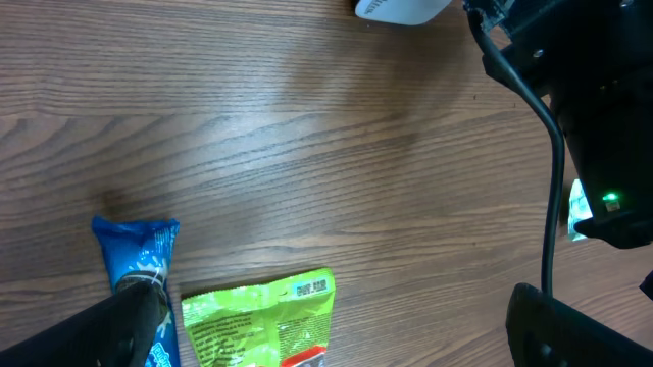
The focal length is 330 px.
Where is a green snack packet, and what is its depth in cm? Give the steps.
Location: (257, 325)
Edges: (193, 344), (330, 316)
Size in the image = √((330 − 193)² + (344 − 316)²) = 140 px
True size ≈ 13.1 cm
Distance from the camera = focal length × true size / size in the image = 330 × 13.1 / 140 = 30.9 cm
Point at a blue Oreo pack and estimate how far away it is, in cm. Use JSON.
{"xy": [137, 243], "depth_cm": 25.0}
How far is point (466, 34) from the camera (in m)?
0.389
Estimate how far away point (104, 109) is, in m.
0.263
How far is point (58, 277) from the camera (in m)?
0.258
